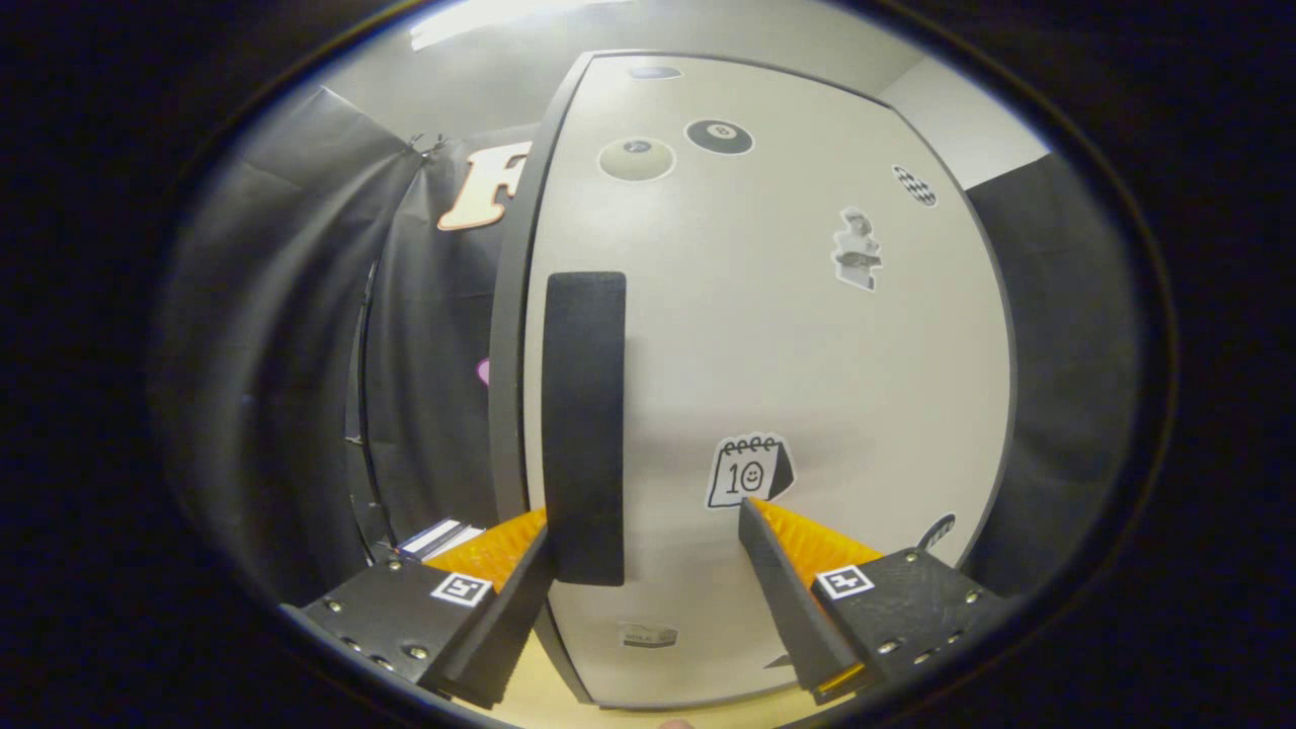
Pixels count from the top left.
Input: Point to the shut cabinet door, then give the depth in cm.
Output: [810, 353], 15.6 cm
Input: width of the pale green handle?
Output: I can't answer that: there isn't a pale green handle in the photo.
